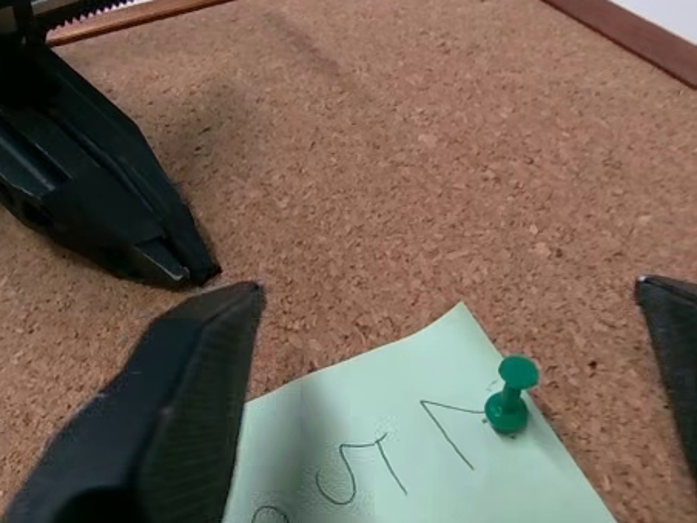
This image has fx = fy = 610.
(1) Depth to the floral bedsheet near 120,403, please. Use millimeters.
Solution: I'd need a view that shows the floral bedsheet, and this one doesn't.
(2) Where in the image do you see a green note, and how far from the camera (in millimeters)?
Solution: 415,500, 103 millimeters
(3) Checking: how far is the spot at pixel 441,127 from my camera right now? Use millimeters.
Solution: 180 millimeters
